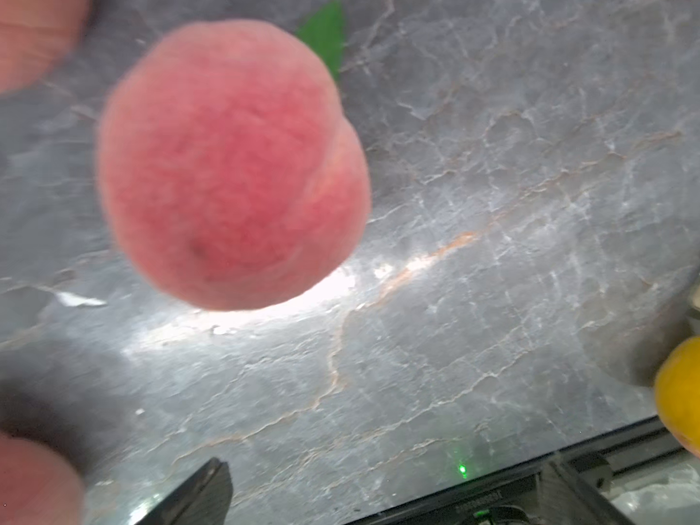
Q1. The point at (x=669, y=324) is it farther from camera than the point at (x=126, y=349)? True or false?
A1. True

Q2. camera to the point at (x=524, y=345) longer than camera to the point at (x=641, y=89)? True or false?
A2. True

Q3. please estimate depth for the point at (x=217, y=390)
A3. 17.4 cm

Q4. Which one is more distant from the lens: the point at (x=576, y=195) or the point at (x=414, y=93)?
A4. The point at (x=576, y=195)

